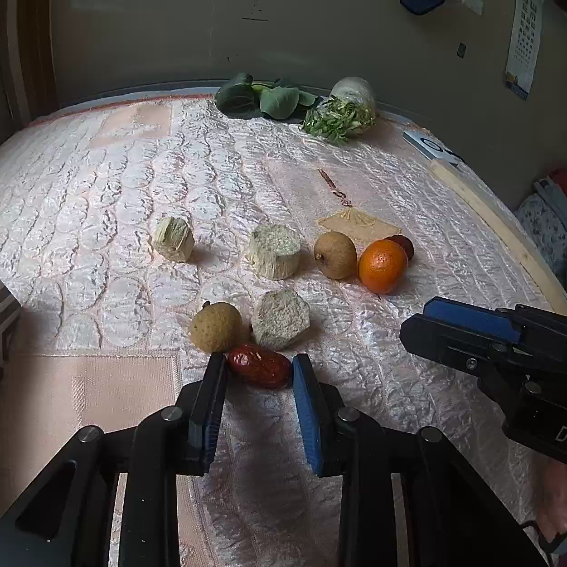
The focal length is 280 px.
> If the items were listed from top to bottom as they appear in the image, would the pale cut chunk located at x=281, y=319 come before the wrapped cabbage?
No
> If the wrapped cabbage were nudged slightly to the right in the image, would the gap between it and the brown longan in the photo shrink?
No
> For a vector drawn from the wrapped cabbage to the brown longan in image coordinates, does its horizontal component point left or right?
Left
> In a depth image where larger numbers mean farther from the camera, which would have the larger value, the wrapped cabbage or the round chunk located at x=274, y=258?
The wrapped cabbage
